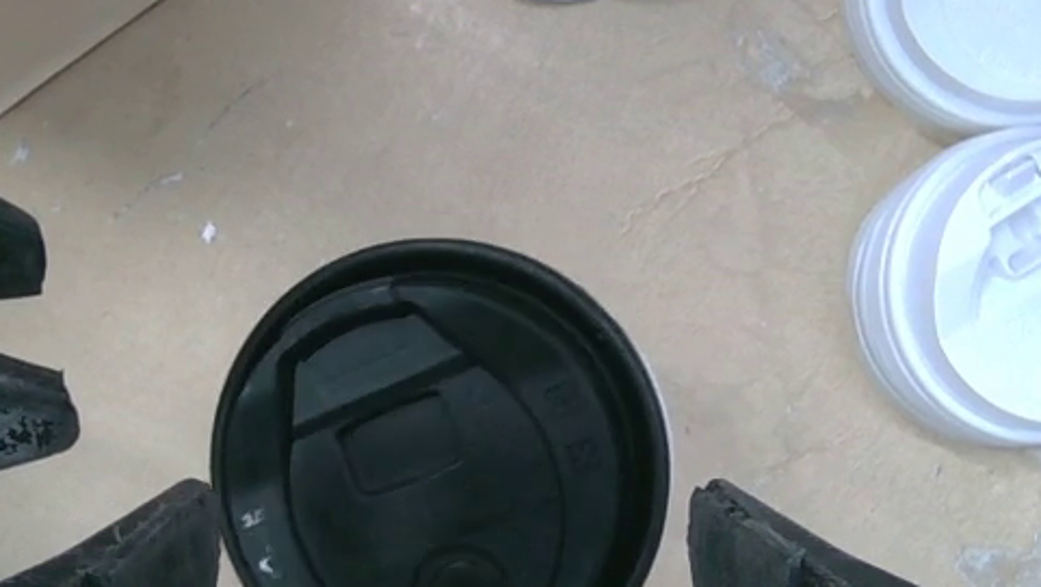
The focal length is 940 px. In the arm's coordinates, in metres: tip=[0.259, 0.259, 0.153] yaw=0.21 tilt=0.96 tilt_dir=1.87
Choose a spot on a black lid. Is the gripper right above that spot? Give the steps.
Black lid: at (442, 442)
Where the gripper would land: (462, 496)
Error right in the image ≈ -0.003 m
Error up in the image ≈ 0.009 m
Image right, in the arm's axes = (cos(yaw), sin(yaw)) = (cos(0.21), sin(0.21)) = (0.978, 0.208)
Image up, in the arm's axes = (-sin(yaw), cos(yaw)) = (-0.208, 0.978)
Move = error right × image right + error up × image up = -0.003 × (0.978, 0.208) + 0.009 × (-0.208, 0.978) = (-0.005, 0.008) m
Target = tip + move = (0.259, 0.259) + (-0.005, 0.008) = (0.254, 0.267) m
Distance to move = √((-0.005)² + 0.008²) = 0.009 m
Lined up (within 0.02 m)? 0.009 < 0.02, so yes
